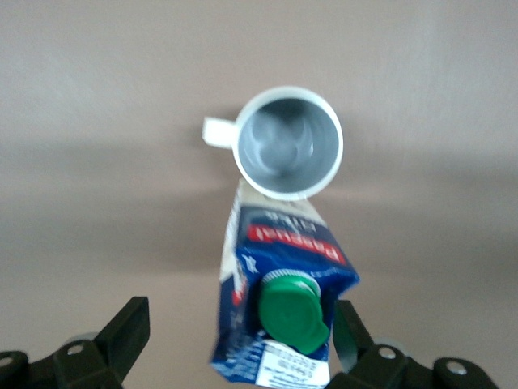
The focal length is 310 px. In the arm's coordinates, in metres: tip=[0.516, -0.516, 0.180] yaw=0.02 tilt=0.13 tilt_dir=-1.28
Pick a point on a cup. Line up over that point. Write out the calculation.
Cup: at (285, 138)
Going straight down, the gripper lands at: (241, 316)
Offset right in the image: about 0.042 m
Offset up in the image: about 0.087 m
Image right, in the arm's axes = (cos(yaw), sin(yaw)) = (cos(0.02), sin(0.02)) = (1.000, 0.020)
Image up, in the arm's axes = (-sin(yaw), cos(yaw)) = (-0.020, 1.000)
Move = offset right * image right + offset up * image up = 0.042 * (1.000, 0.020) + 0.087 * (-0.020, 1.000) = (0.040, 0.088) m
Target = tip + move = (0.516, -0.516) + (0.040, 0.088) = (0.556, -0.428) m
Length of the move = sqrt(0.040^2 + 0.088^2) = 0.097 m
Lined up already (within 0.02 m)? 0.097 >= 0.02, so no
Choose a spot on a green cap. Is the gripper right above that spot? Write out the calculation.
Green cap: at (290, 309)
Going straight down, the gripper lands at: (241, 316)
Offset right in the image: about 0.024 m
Offset up in the image: about 0.008 m
Image right, in the arm's axes = (cos(yaw), sin(yaw)) = (cos(0.02), sin(0.02)) = (1.000, 0.020)
Image up, in the arm's axes = (-sin(yaw), cos(yaw)) = (-0.020, 1.000)
Move = offset right * image right + offset up * image up = 0.024 * (1.000, 0.020) + 0.008 * (-0.020, 1.000) = (0.024, 0.008) m
Target = tip + move = (0.516, -0.516) + (0.024, 0.008) = (0.540, -0.508) m
Length of the move = sqrt(0.024^2 + 0.008^2) = 0.025 m
Lined up (within 0.02 m)? 0.025 >= 0.02, so no
